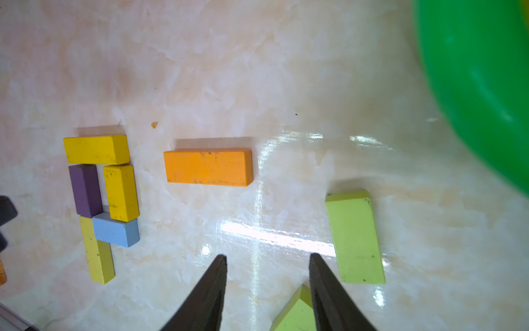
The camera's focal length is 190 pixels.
To grasp the orange block at pixel (213,167), the gripper must open about 3 cm.
In this image, the depth of the yellow block at pixel (102,149) is roughly 21 cm.
Seen from the camera, of the orange block at pixel (213,167) and the green block at pixel (350,209) the further one is the orange block.
